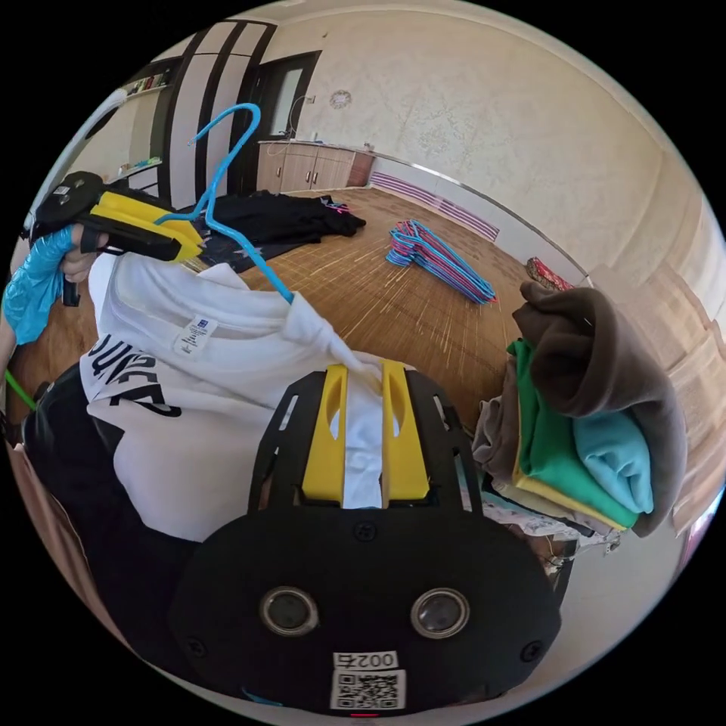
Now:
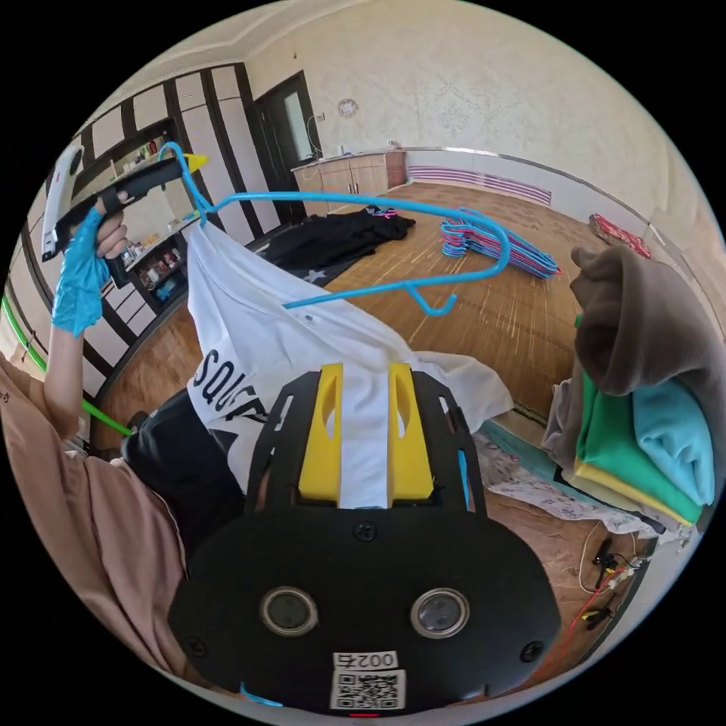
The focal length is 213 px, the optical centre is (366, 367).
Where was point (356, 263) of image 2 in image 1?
[298, 248]
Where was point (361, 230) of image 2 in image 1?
[310, 216]
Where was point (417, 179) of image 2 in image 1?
[376, 185]
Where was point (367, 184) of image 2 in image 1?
[326, 176]
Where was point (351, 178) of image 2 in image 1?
[313, 166]
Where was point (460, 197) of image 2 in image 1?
[412, 213]
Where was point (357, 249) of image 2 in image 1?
[301, 235]
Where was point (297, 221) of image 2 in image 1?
[245, 192]
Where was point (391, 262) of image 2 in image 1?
[334, 256]
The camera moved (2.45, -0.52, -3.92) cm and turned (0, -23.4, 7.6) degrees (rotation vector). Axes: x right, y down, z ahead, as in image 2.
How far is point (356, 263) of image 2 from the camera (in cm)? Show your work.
In image 1: (298, 248)
Lens distortion: too large to triangulate
Depth: about 63.9 cm
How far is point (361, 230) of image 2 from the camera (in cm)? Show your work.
In image 1: (310, 216)
Lens distortion: too large to triangulate
Depth: about 71.7 cm
